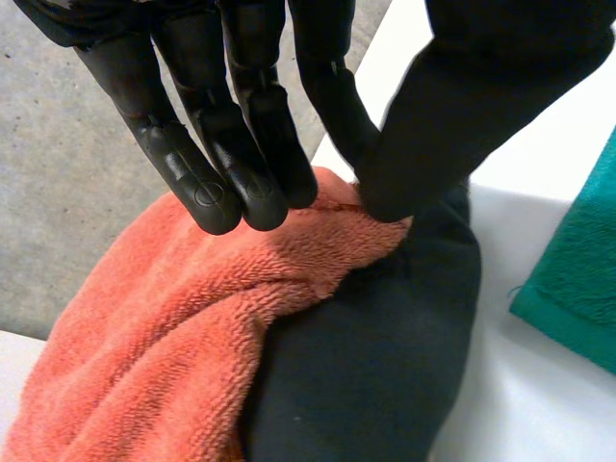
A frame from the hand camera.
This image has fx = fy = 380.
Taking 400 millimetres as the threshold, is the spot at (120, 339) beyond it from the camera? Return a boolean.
False
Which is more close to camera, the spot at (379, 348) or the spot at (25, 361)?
The spot at (379, 348).
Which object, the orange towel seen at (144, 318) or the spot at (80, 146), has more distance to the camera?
The spot at (80, 146).
